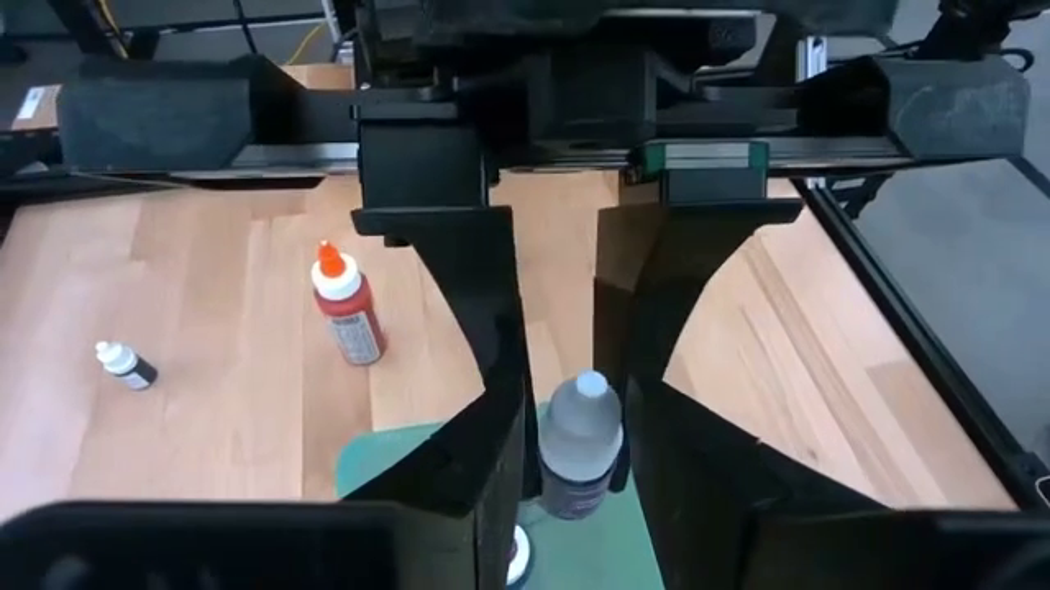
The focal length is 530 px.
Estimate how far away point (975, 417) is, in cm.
39.1
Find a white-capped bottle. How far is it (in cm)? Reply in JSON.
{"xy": [581, 428], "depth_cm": 10.7}
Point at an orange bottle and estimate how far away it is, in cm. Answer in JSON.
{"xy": [340, 287], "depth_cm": 32.8}
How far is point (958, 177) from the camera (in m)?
1.854
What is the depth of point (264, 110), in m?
0.098
